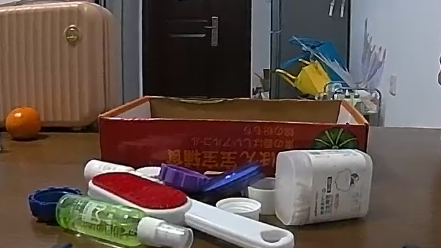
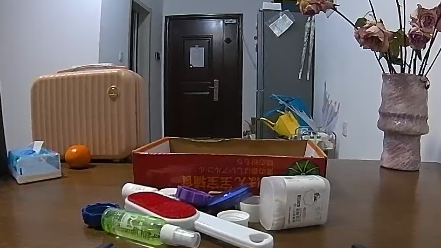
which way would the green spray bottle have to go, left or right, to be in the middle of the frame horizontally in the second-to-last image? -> right
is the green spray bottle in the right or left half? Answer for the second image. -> left
